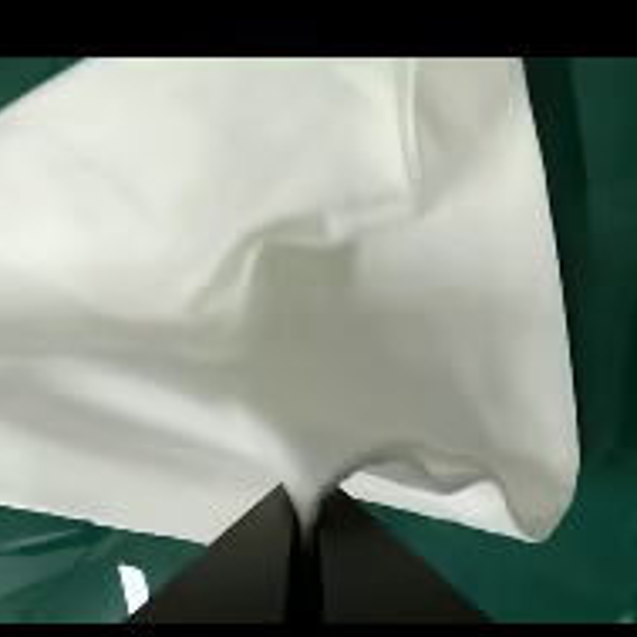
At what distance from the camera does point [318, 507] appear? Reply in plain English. Point [318, 507] sits 14.8 cm from the camera.
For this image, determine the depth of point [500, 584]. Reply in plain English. Measured from the camera, point [500, 584] is 27.5 cm away.
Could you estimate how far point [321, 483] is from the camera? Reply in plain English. The image puts point [321, 483] at a depth of 16.1 cm.
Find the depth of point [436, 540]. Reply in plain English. The distance from the camera to point [436, 540] is 28.0 cm.
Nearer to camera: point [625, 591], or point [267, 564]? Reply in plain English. Checking point [625, 591] against point [267, 564], the one with less depth is point [267, 564].
